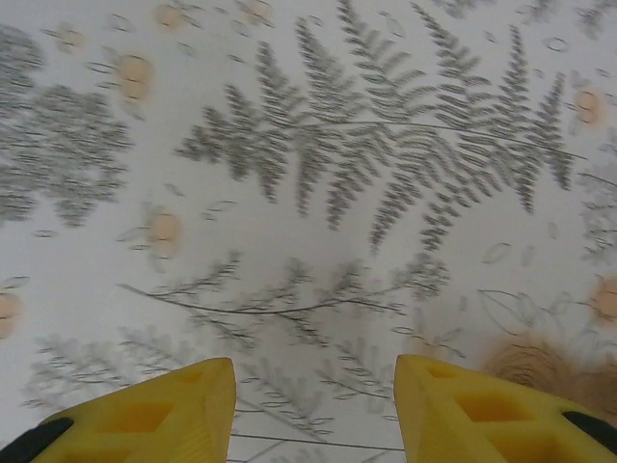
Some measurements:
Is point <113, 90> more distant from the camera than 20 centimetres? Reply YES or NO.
NO.
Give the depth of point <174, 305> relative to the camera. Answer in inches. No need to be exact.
5 inches from the camera.
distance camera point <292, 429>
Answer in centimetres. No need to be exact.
Around 14 centimetres.
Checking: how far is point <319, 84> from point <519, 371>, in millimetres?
approx 138 millimetres
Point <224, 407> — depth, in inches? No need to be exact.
About 3 inches.
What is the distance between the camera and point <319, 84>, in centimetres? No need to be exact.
It's about 15 centimetres away.
